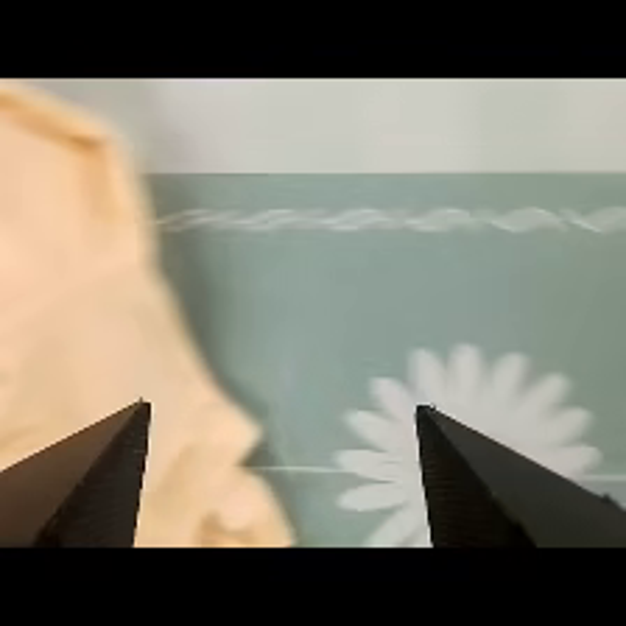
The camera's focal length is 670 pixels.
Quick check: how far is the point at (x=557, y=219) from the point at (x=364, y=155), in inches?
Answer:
I get 3.4 in.
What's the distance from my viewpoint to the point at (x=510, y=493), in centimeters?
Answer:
Roughly 8.8 cm from the viewpoint.
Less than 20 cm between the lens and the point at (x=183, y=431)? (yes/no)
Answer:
No.
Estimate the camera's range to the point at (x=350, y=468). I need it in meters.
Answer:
That's 0.312 m.
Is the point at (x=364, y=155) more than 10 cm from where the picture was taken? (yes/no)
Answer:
Yes.
